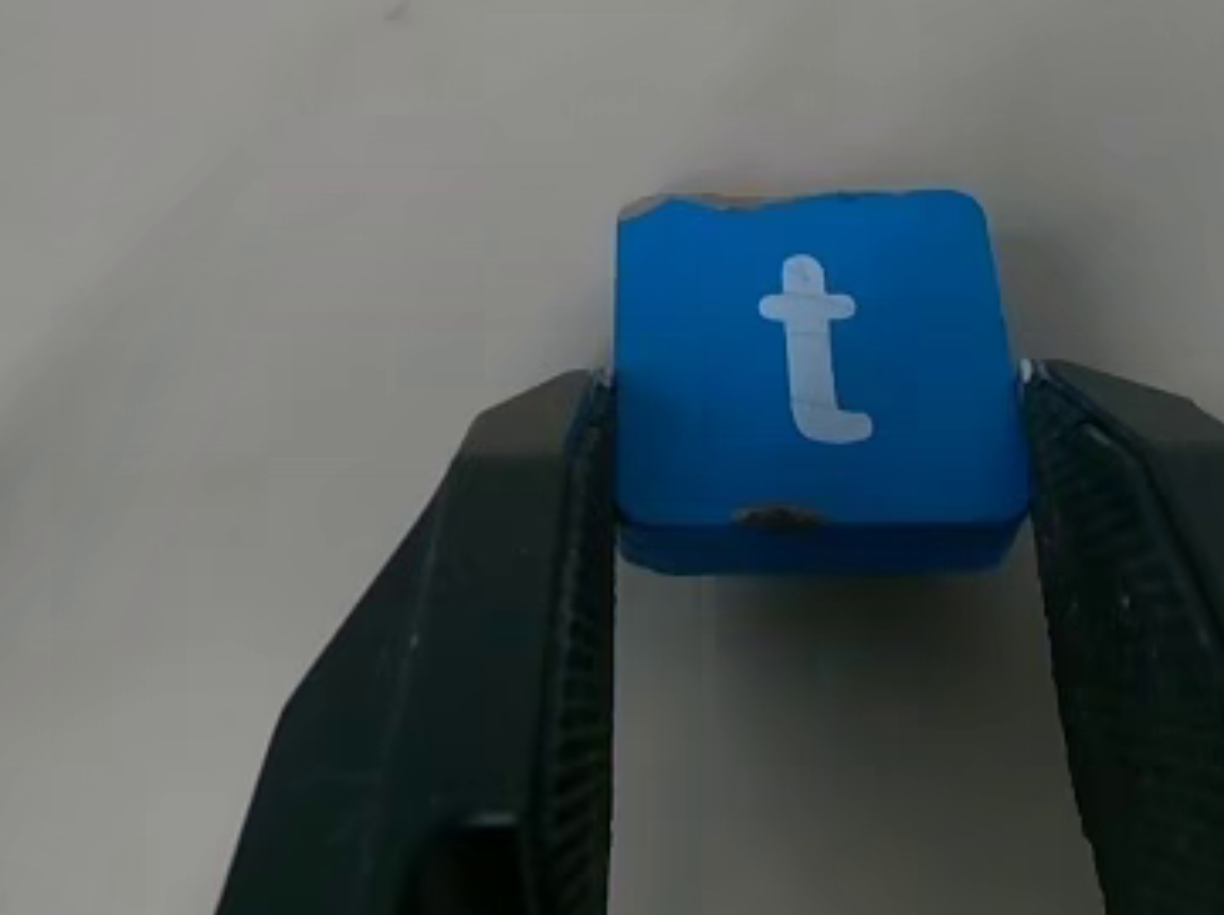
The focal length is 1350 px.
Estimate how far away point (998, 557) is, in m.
0.098
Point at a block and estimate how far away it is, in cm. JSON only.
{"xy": [812, 347], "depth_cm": 10.0}
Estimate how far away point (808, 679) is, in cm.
10.9
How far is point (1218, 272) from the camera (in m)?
0.123
